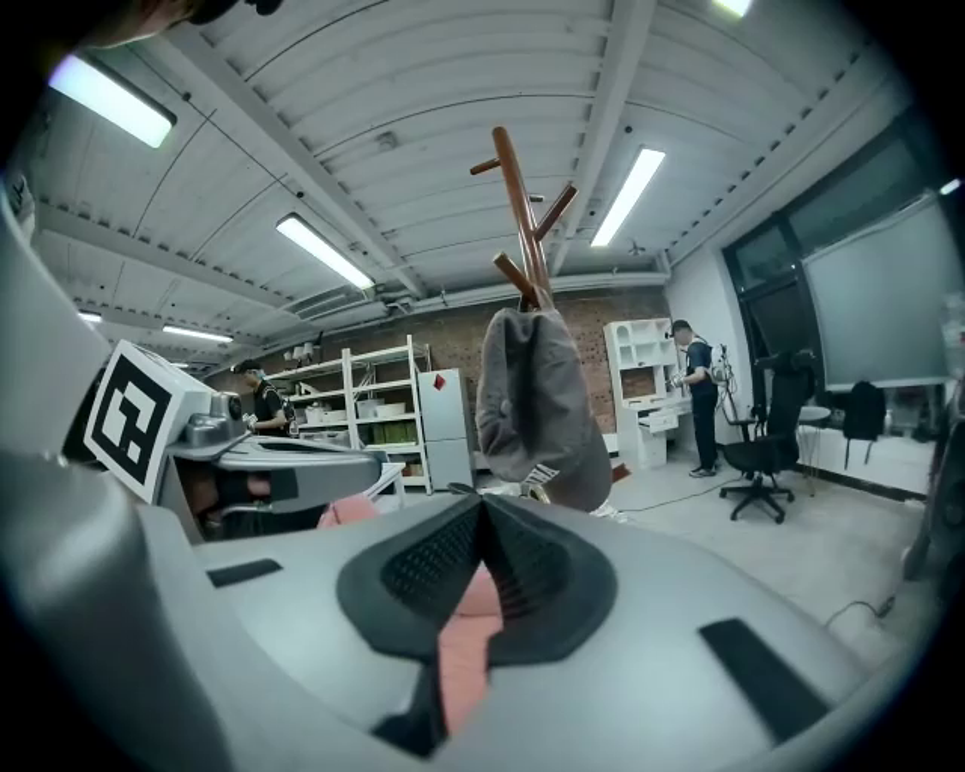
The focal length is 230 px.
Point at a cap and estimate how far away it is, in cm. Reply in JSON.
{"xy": [537, 427], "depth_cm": 23.9}
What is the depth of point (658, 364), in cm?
263.4
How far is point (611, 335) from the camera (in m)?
2.730
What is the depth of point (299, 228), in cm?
111.1
